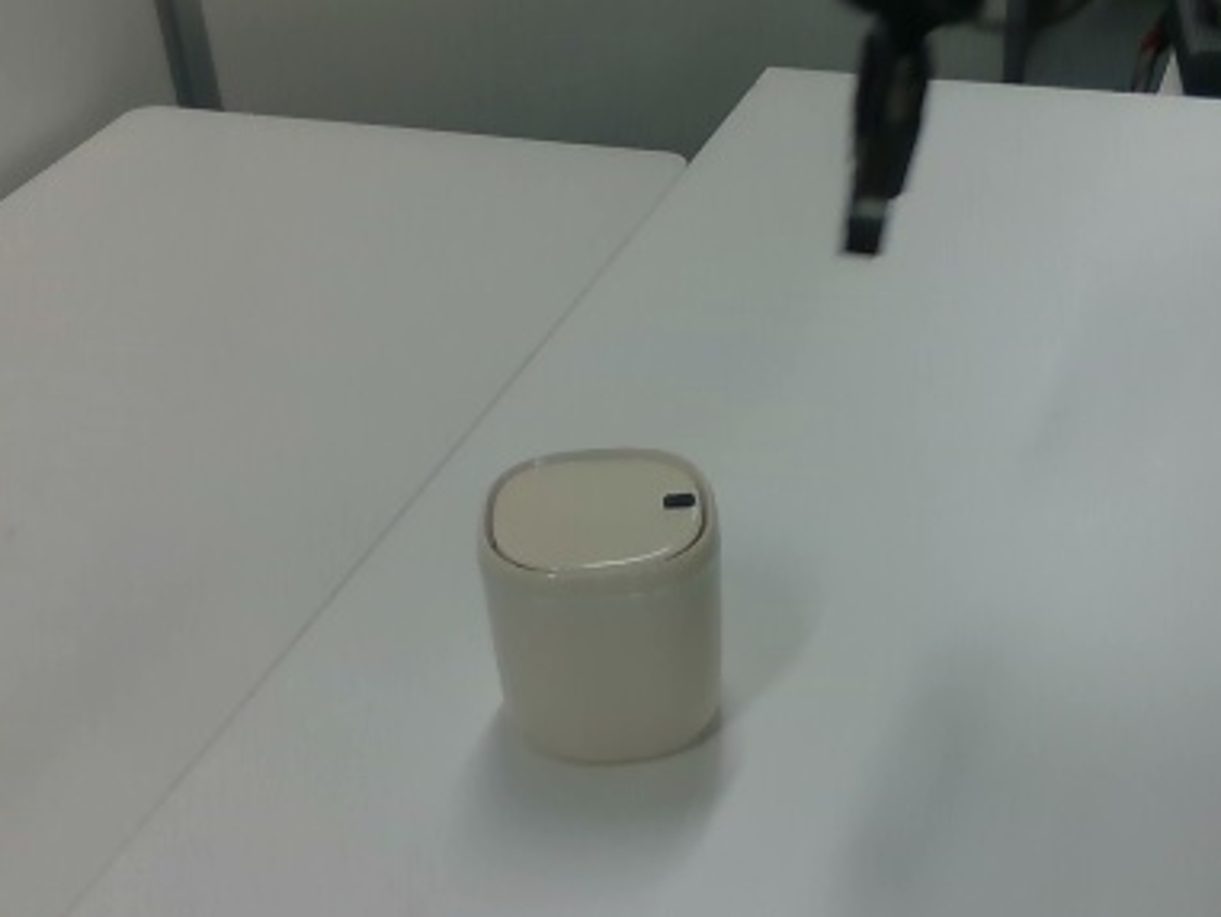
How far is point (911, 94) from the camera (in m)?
0.944
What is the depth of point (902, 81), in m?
0.932
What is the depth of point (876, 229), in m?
0.998
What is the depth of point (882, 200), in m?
0.989
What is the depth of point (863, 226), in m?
0.998
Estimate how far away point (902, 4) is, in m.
0.919
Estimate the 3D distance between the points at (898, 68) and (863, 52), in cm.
2.8
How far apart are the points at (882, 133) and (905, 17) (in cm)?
5.4
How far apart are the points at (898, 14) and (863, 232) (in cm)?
11.9
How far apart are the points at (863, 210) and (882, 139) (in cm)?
6.3
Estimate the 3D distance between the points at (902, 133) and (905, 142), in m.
0.005
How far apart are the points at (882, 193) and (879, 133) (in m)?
0.058
